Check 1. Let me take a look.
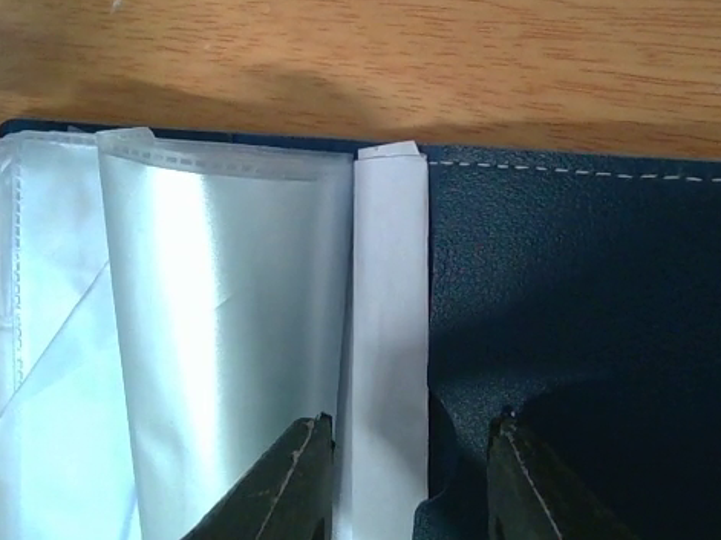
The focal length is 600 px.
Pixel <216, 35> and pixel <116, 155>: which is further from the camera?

pixel <216, 35>

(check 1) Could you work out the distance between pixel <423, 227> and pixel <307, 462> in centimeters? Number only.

4.0

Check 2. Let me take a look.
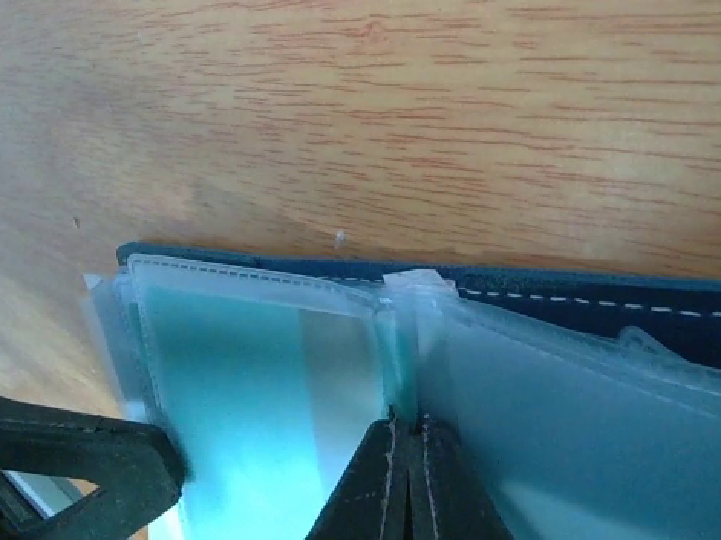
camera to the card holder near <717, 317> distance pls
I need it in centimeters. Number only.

6.0

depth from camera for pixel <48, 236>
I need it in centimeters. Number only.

18.8

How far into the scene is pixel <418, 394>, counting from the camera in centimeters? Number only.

8.9

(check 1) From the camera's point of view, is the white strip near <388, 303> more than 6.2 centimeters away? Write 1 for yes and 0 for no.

1

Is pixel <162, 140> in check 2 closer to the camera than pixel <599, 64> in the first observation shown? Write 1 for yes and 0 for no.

0

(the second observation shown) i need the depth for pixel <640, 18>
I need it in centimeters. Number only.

5.7

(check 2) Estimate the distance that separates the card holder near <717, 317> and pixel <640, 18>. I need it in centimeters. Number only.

3.2

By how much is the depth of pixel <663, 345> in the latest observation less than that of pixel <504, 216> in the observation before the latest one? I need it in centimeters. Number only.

2.8

